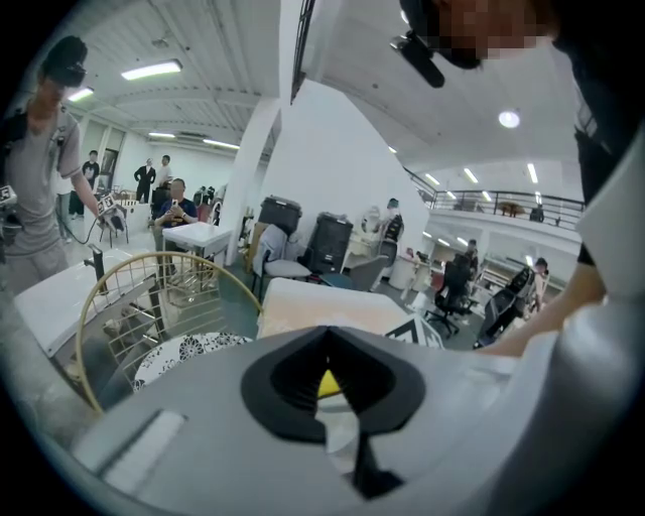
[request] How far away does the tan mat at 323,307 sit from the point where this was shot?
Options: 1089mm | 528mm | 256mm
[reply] 528mm
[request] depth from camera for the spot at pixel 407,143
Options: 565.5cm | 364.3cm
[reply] 565.5cm
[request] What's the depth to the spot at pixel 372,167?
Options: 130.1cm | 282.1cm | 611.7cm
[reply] 282.1cm
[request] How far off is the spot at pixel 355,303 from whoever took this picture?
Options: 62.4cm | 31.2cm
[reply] 62.4cm
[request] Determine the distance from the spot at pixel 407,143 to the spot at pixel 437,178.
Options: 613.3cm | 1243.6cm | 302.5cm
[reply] 302.5cm
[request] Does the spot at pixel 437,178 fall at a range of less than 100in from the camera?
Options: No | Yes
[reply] No
